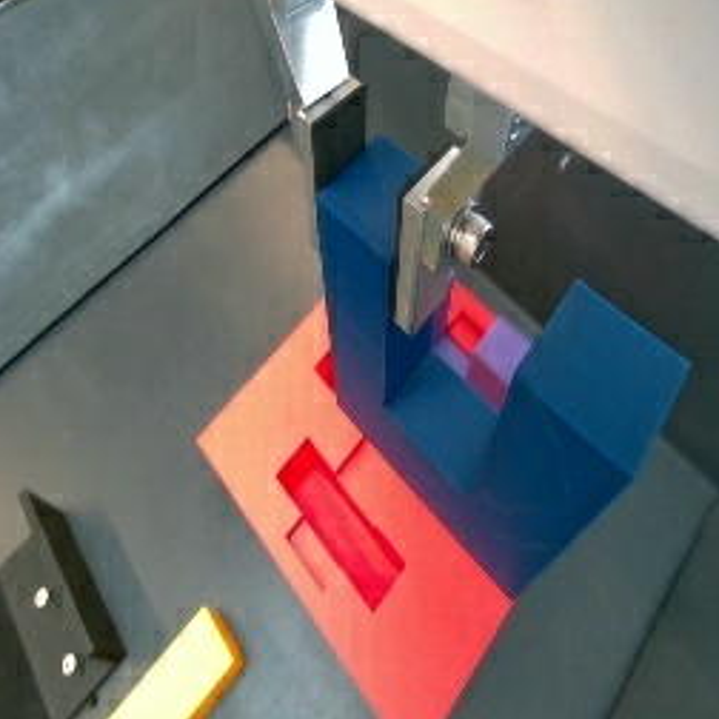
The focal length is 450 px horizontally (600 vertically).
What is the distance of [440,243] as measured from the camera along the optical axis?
11.1 cm

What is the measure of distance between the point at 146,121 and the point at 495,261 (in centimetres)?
39.7

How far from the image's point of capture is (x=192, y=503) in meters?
0.388

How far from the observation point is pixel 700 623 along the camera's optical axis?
316 millimetres

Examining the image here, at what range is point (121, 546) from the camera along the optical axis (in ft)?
1.236

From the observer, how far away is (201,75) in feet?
1.680

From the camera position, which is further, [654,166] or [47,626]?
[47,626]

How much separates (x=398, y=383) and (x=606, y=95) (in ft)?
0.404

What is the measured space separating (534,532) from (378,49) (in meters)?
0.418

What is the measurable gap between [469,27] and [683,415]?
397 mm

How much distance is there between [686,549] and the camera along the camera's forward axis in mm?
358

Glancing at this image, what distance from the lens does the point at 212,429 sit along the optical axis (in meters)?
0.355

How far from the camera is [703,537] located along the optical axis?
1.162ft

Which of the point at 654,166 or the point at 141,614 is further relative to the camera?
the point at 141,614

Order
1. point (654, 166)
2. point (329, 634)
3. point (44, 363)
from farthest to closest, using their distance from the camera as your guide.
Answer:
point (44, 363), point (329, 634), point (654, 166)

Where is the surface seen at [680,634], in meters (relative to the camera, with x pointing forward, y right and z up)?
(0.319, 0.228, -0.147)

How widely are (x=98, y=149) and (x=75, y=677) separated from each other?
383 millimetres

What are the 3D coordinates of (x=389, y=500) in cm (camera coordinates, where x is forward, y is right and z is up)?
(33.3, 2.2, -7.9)

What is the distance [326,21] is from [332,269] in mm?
56

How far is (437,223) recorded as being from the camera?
109mm

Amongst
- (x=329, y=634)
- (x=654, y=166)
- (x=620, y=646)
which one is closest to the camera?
(x=654, y=166)

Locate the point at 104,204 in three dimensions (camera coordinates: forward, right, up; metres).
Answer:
(0.474, -0.277, 0.127)

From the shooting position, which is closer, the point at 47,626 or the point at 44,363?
the point at 47,626
